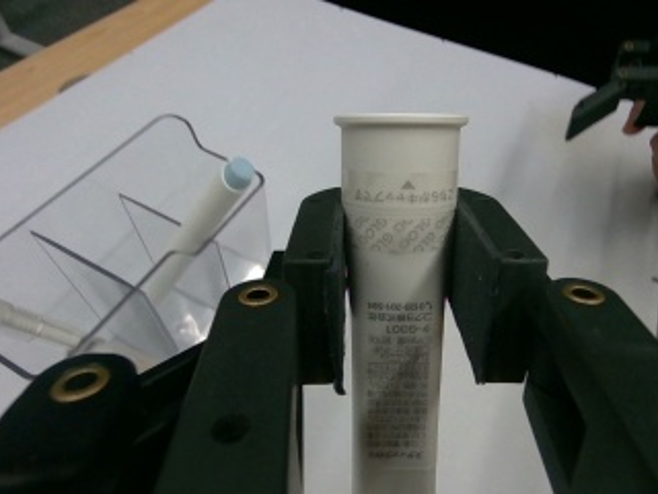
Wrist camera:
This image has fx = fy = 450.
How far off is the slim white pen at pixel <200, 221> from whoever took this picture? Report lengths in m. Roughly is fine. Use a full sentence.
In this image, the depth of the slim white pen at pixel <200, 221> is roughly 0.19 metres.
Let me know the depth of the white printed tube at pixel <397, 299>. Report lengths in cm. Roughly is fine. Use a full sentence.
In camera coordinates, the white printed tube at pixel <397, 299> has a depth of 10 centimetres.
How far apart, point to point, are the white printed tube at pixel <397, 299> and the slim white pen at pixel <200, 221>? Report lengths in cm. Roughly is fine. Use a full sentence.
In the real scene, the white printed tube at pixel <397, 299> and the slim white pen at pixel <200, 221> are separated by 12 centimetres, point to point.
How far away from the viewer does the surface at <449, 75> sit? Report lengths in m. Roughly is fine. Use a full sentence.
Measured from the camera, the surface at <449, 75> is 0.44 metres away.
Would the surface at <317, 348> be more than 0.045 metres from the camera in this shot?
Yes.
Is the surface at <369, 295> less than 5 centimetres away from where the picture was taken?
No.
